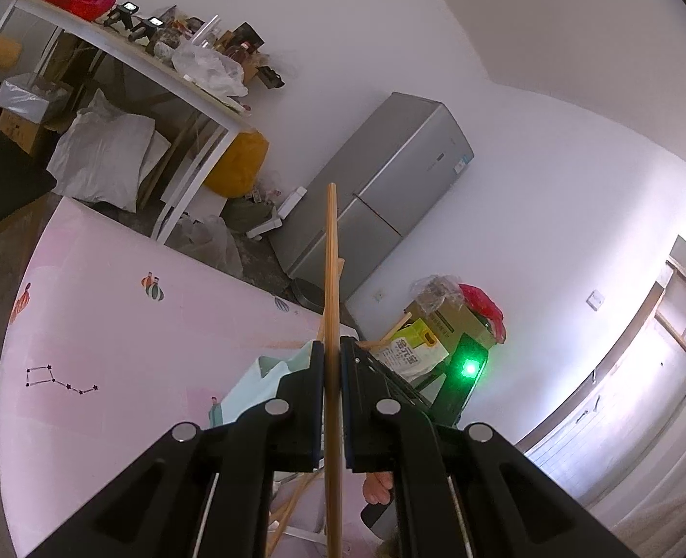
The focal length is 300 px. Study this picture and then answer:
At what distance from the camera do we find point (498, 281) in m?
1.681

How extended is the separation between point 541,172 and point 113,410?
2.386 meters

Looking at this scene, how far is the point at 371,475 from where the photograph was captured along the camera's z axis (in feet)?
0.797

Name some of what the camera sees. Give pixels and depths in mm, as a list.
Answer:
- grey fridge [375,187]: 1828 mm
- pink bench [138,347]: 274 mm
- wooden chopstick [332,279]: 146 mm
- mint utensil holder [254,386]: 251 mm

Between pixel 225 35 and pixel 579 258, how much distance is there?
97.97 inches

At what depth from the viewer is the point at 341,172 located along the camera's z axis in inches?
79.70

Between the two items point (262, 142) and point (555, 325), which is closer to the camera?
point (555, 325)

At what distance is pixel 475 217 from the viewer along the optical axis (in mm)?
1936

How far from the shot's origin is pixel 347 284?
2.282 meters

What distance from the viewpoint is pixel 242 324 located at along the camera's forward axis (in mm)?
473

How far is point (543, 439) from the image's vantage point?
1662 millimetres

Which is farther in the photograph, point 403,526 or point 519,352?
point 519,352

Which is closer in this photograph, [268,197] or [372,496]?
[372,496]

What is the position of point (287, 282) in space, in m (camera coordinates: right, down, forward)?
(-0.370, 0.022, 1.968)

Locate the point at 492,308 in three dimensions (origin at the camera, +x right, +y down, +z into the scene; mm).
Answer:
(828, 160, 1493)

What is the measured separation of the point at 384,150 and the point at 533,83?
181.8 centimetres

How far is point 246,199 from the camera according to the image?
177.8 centimetres

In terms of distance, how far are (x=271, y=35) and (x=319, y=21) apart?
367mm
